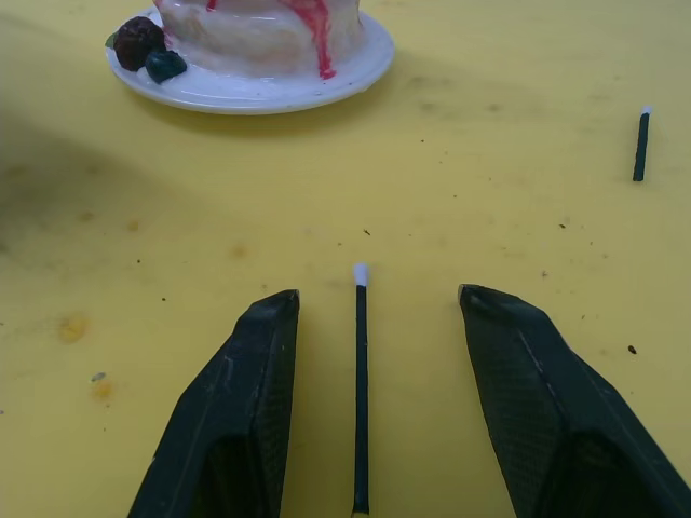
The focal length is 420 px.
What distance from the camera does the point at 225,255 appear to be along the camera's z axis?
116mm

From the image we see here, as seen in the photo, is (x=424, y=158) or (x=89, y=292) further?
(x=424, y=158)

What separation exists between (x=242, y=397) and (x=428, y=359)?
0.05m

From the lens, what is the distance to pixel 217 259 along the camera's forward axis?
115mm

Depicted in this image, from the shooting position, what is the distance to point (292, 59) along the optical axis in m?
0.15

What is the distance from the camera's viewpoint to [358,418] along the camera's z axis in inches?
3.49

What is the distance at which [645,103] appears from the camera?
7.30 inches

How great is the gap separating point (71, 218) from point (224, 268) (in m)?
0.05

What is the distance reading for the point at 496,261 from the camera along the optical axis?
11.9 centimetres

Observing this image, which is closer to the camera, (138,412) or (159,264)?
(138,412)

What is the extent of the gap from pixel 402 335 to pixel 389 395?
0.02 metres

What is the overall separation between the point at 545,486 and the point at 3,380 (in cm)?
11.1

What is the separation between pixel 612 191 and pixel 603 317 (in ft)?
0.19

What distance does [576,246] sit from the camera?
12.5 cm

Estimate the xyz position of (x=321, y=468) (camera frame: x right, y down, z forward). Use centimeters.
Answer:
(-0.5, 4.1, 8.3)

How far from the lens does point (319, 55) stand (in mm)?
157

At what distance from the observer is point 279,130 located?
0.16 m

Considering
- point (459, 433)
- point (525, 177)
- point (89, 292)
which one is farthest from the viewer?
point (525, 177)

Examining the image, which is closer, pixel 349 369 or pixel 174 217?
pixel 349 369

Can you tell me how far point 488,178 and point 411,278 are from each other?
5.5 cm

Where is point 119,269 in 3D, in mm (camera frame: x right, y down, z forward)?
(-61, 2, 112)

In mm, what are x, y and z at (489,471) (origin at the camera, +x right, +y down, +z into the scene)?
(28, 41, 82)

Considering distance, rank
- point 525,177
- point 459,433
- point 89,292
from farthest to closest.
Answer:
point 525,177 → point 89,292 → point 459,433
